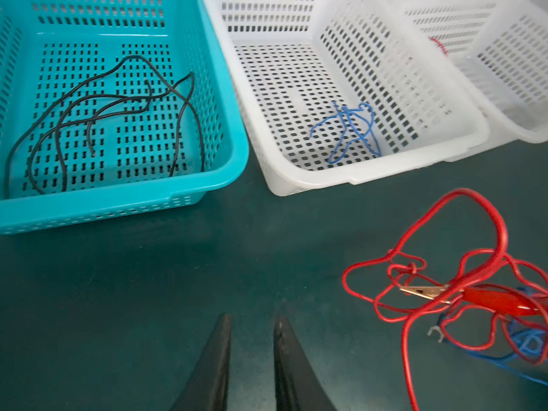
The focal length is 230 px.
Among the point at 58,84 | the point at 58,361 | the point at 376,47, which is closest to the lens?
the point at 58,361

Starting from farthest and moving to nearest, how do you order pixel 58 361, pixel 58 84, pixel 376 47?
pixel 376 47 → pixel 58 84 → pixel 58 361

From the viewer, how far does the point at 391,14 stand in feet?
1.066

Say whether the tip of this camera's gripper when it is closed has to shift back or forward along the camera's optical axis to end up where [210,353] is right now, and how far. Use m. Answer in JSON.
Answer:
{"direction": "back", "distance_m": 0.024}

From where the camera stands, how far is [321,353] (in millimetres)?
235

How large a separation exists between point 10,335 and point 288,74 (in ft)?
1.424

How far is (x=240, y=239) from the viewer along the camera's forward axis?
256mm

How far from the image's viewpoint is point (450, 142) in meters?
0.241

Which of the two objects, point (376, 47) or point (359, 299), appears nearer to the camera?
point (359, 299)

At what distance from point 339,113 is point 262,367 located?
319 millimetres

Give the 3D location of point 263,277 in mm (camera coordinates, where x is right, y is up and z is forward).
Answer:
(-13, -71, 247)

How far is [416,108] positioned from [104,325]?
41.6 centimetres

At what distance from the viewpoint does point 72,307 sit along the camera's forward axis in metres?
0.192

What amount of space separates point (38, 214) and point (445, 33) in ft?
2.097

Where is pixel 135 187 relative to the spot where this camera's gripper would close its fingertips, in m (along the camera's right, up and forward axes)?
(-0.080, 0.058, 0.047)

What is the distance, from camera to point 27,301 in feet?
0.603

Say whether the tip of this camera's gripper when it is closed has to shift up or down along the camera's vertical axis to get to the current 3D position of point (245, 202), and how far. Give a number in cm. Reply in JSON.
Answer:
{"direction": "up", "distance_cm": 5.2}

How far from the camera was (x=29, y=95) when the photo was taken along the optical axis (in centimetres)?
24.9

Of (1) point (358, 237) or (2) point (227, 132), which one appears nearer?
(2) point (227, 132)

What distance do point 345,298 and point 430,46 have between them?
12.23 inches

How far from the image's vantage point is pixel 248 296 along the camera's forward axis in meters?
0.236

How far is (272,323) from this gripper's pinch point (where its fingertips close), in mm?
151

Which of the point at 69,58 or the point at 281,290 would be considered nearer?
the point at 281,290

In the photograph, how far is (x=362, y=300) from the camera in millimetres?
267

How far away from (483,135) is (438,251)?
0.135 m

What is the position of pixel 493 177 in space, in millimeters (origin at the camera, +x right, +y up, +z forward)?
(346, 43, 402)

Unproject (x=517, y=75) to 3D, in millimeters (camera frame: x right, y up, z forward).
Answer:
(470, 237, 490)
